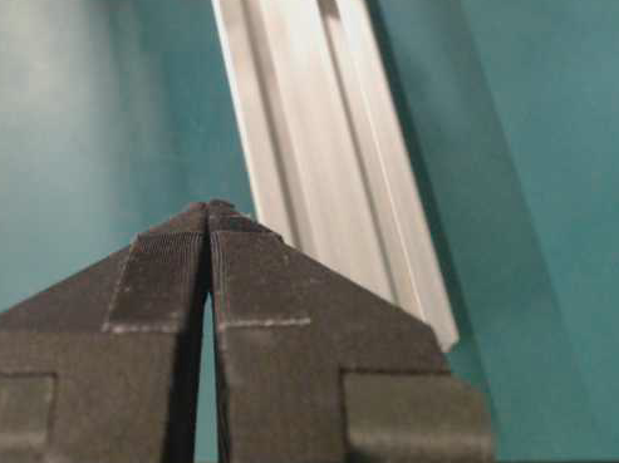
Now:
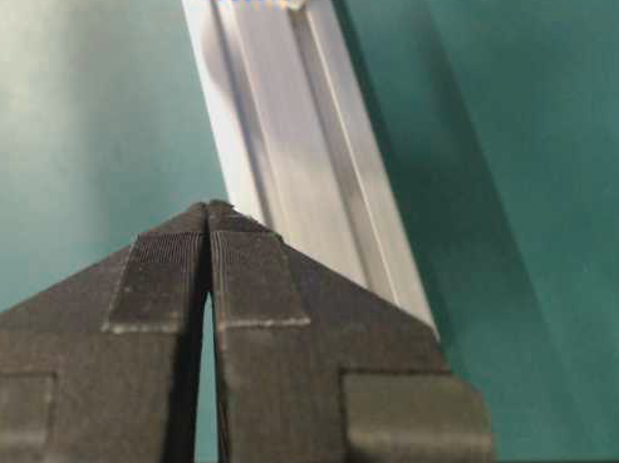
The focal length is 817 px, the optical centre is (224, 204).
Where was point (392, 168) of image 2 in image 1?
[416, 158]
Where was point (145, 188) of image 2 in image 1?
[165, 170]
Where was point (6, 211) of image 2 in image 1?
[26, 189]
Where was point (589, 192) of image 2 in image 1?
[615, 189]
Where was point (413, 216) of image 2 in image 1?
[436, 208]
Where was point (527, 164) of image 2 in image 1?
[554, 158]
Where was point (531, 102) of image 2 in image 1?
[561, 93]
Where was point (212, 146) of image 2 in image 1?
[234, 129]
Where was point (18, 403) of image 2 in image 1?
on the gripper
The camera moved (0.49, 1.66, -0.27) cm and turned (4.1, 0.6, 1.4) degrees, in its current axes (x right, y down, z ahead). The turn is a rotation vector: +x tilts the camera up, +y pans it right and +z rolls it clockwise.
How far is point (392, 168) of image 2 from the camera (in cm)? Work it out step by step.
Match in image 1: (416, 158)
Lens distortion: small
Without the rotation = (416, 158) rotated by (-4.1, -0.6, -1.4) degrees = (406, 212)
Disparity in y = 212 − 168 = 44 px
Pixels from centre = 212 − 204 = 8 px
Depth = (focal length × move down − pixels from centre × move ahead) ÷ disparity = (817 × 1.66 − 8 × (-0.27)) ÷ 44 = (1356.22 − (-2.16)) ÷ 44 = 1358.38 ÷ 44 = 30.9 cm
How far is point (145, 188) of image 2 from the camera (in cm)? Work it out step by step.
Match in image 1: (165, 170)
Lens distortion: small
Without the rotation = (165, 170) rotated by (-4.1, -0.6, -1.4) degrees = (156, 230)
Disparity in y = 230 − 188 = 42 px
Pixels from centre = 230 − 204 = 26 px
Depth = (focal length × move down − pixels from centre × move ahead) ÷ disparity = (817 × 1.66 − 26 × (-0.27)) ÷ 42 = (1356.22 − (-7.02)) ÷ 42 = 1363.24 ÷ 42 = 32.5 cm
